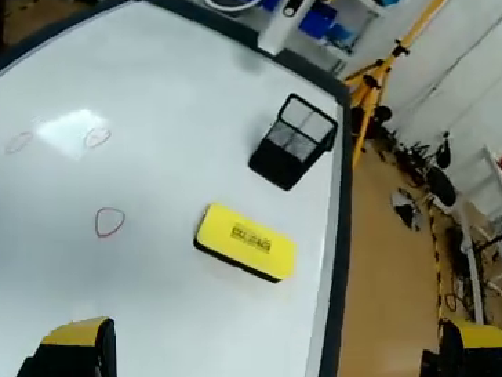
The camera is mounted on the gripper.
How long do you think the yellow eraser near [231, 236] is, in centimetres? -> 10.7 cm or so.
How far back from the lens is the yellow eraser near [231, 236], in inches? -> 11.7 in or so.
